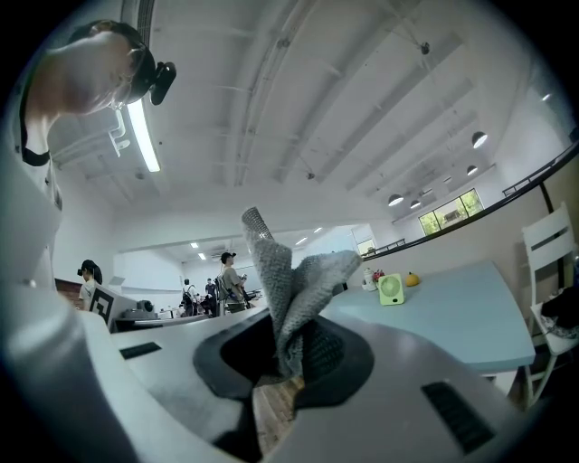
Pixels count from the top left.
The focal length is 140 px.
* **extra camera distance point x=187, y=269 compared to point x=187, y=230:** 335 cm
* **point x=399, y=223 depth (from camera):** 579 cm
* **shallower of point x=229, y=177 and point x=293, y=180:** point x=229, y=177
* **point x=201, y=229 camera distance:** 244 cm
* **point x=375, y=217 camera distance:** 506 cm
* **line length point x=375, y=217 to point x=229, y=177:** 543 cm
